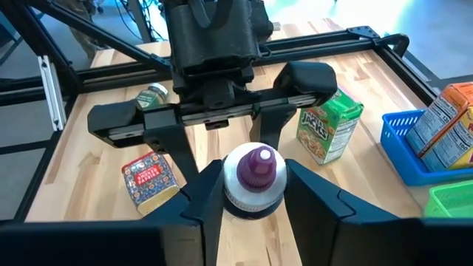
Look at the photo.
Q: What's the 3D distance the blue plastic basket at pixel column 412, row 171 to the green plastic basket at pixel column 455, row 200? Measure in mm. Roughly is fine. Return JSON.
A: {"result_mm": 69}
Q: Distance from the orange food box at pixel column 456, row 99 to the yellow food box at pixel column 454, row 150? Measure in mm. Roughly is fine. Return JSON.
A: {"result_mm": 67}
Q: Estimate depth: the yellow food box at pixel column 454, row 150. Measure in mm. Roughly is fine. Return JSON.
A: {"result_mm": 315}
